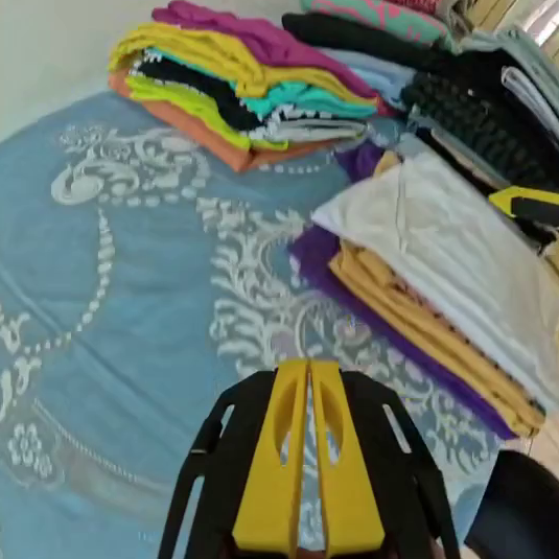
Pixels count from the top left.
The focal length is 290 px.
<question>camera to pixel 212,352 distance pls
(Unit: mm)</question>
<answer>321 mm</answer>
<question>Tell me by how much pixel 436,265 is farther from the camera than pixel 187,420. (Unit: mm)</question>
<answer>109 mm</answer>
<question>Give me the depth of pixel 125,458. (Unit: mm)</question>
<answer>235 mm</answer>
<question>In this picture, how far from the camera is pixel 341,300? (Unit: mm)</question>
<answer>385 mm</answer>
